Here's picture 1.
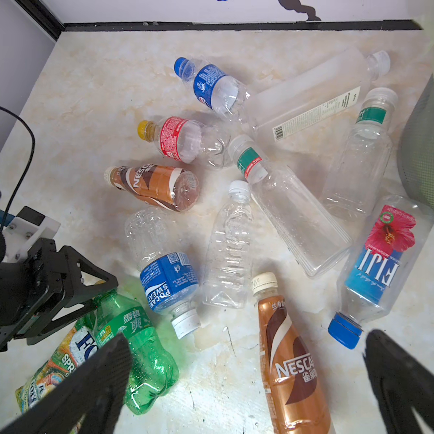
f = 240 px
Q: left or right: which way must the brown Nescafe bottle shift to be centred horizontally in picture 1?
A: left
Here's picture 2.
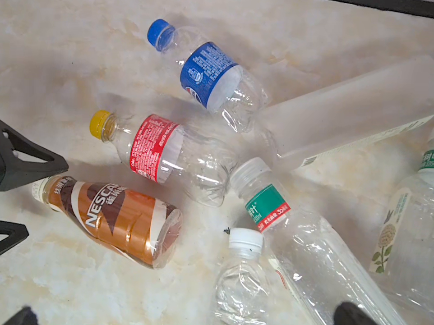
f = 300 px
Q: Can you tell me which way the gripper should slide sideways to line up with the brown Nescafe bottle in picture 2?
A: left
